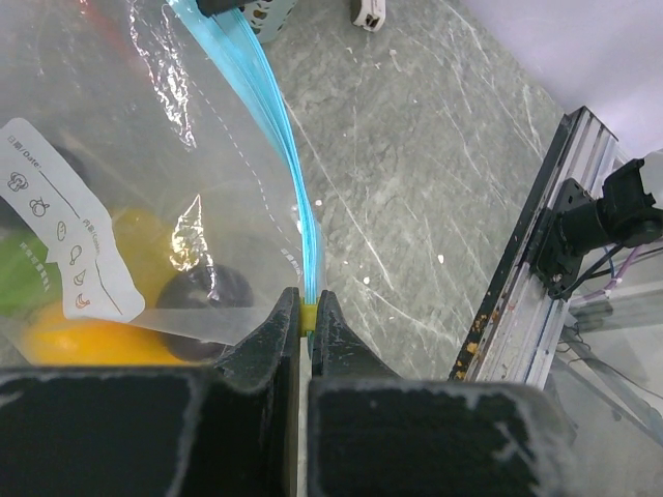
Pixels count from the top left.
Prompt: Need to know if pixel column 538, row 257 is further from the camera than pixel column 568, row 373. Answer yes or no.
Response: no

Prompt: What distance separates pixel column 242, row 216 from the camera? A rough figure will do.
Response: 0.38m

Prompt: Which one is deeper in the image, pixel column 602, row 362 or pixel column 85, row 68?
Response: pixel column 602, row 362

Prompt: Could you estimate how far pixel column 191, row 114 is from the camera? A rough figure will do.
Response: 0.39m

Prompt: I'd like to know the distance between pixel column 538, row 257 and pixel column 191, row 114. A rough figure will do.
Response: 0.46m

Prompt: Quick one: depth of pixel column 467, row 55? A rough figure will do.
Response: 0.62m

